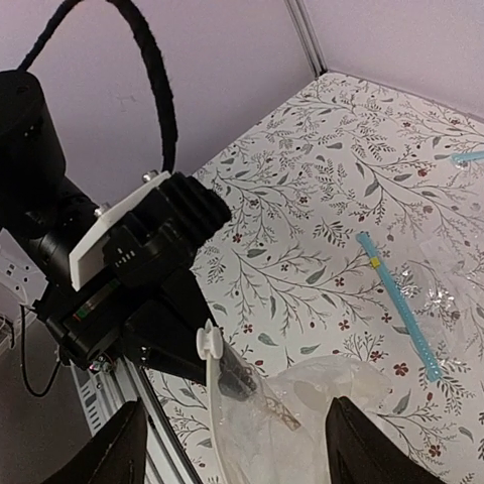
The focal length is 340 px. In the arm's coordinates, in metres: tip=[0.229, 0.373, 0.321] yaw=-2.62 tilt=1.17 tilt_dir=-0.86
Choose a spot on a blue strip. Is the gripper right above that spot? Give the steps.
Blue strip: at (433, 370)
Spot straight below the gripper: (357, 449)
Offset right in the picture ≈ 0.100 m
Offset up in the picture ≈ 0.070 m
Picture right, in the arm's axes = (cos(yaw), sin(yaw)) = (cos(-2.62), sin(-2.62)) = (-0.867, -0.498)
Picture up, in the arm's axes = (-sin(yaw), cos(yaw)) = (0.498, -0.867)
Move = offset right × picture right + offset up × picture up = 0.100 × (-0.867, -0.498) + 0.070 × (0.498, -0.867) = (-0.052, -0.110) m
Goal = tip + move = (0.229, 0.373) + (-0.052, -0.110) = (0.177, 0.263) m
Length of the move = √((-0.052)² + (-0.110)²) = 0.122 m
Lined up (within 0.02 m)? 0.122 ≥ 0.02, so no
